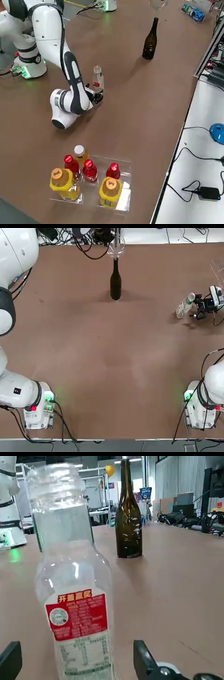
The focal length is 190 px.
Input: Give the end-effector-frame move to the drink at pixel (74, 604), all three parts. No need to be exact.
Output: 0.00 meters to the left, 0.04 meters up, 0.02 meters back.
